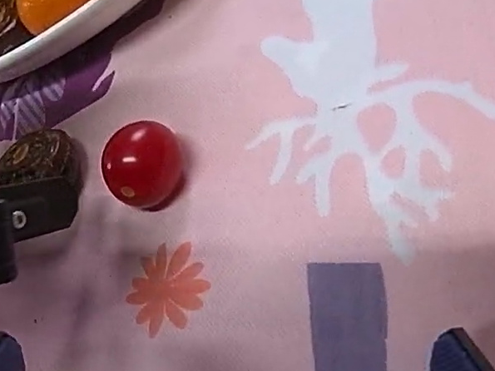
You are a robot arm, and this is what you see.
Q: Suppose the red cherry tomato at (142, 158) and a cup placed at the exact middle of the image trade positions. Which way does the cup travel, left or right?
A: Left.
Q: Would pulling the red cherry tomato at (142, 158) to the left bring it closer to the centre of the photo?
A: No.
